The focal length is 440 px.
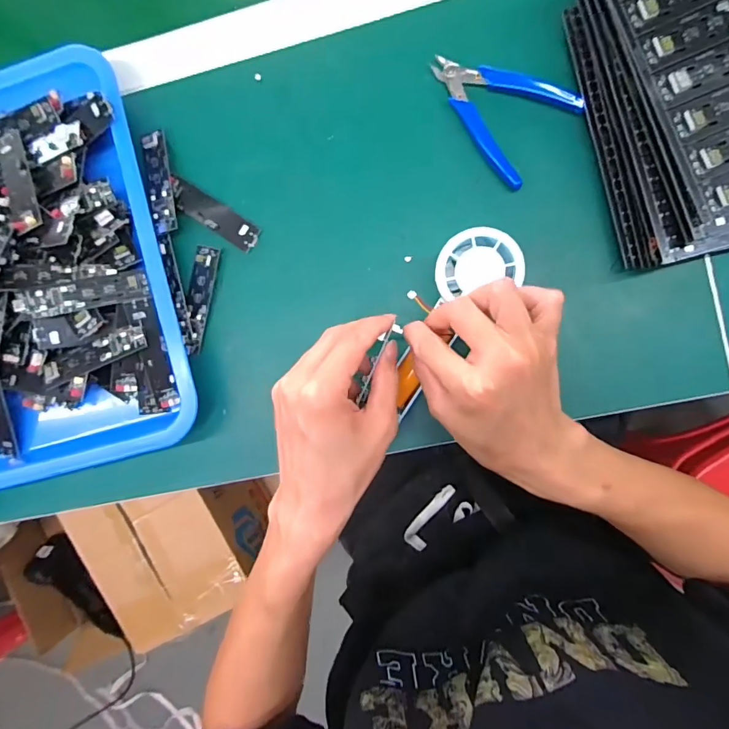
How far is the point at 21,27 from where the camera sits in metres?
0.737

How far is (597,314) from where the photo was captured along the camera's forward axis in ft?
1.128

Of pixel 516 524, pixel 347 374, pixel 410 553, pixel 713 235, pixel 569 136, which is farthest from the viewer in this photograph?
pixel 410 553

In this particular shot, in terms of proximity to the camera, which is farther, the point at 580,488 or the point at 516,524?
the point at 516,524

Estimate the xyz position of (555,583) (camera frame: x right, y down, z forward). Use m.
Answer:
(0.163, 0.188, 0.376)

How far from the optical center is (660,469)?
0.987ft

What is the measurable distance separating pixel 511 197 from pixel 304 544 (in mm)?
297

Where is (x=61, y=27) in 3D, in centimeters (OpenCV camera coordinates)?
(-51.6, -57.4, 74.7)

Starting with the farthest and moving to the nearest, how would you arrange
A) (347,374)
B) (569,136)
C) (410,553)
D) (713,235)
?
(410,553) > (569,136) > (713,235) > (347,374)

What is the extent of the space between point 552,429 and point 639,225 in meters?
0.167

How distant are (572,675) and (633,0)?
42.4cm

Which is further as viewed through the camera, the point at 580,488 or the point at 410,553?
the point at 410,553

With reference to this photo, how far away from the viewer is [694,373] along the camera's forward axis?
336mm

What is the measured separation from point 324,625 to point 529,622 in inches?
17.73

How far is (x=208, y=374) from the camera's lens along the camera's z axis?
38.0cm

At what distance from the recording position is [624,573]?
1.180 ft

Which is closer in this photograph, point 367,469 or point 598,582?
point 367,469

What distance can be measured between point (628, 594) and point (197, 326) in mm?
408

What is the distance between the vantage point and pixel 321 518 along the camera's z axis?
267mm

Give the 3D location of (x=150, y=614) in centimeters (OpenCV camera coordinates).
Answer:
(-30.3, 35.3, 62.0)

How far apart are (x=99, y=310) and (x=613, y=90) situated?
40.7cm

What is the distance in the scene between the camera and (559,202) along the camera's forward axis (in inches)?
13.31

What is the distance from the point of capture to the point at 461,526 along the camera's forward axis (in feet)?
1.568
